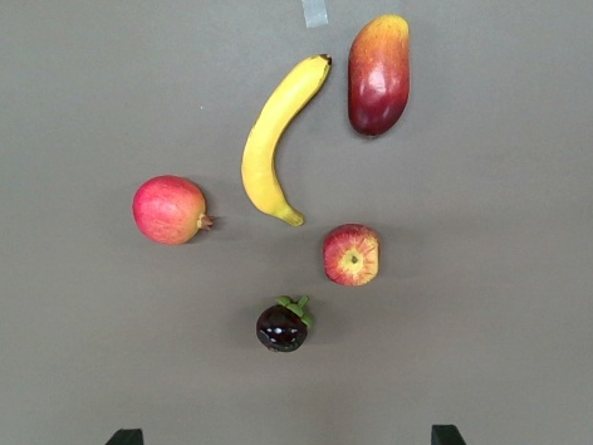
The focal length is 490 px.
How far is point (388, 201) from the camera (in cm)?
57.6
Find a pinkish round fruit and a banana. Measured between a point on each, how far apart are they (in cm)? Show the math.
Pinkish round fruit: at (168, 204), depth ≈ 51.5 cm
Banana: at (308, 76), depth ≈ 50.5 cm
Offset in the image plane ≈ 19.9 cm
Depth offset = 51.5 - 50.5 = 1.0 cm
Distance = √(offset in the image plane² + depth offset²) = √(19.9² + 1.0²) = 19.9 cm
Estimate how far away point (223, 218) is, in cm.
58.6
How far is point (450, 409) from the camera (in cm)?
65.4
